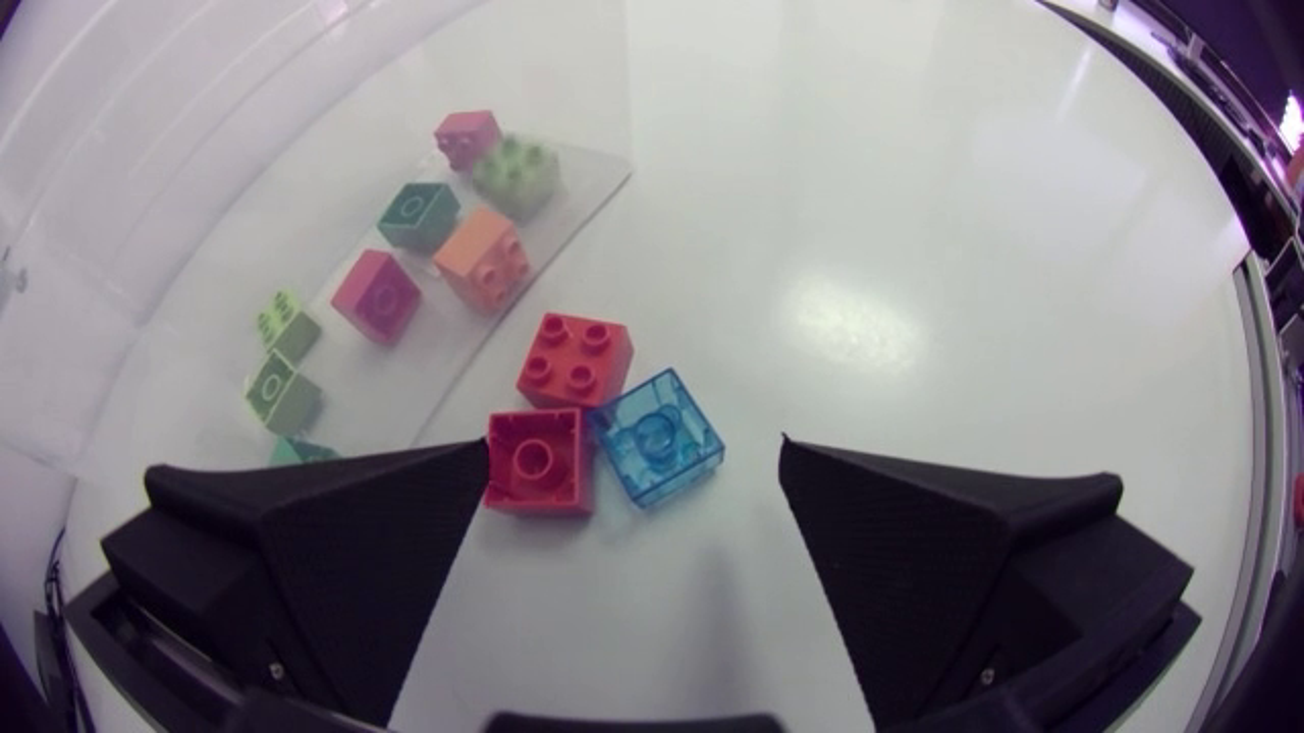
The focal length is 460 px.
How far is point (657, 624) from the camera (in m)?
0.126
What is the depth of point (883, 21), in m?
0.301
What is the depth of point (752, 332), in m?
0.172
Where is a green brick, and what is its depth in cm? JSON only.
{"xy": [418, 222], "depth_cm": 12.9}
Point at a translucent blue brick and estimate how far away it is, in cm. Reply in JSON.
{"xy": [648, 426], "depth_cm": 14.1}
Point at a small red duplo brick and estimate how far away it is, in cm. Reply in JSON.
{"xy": [581, 349], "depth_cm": 15.9}
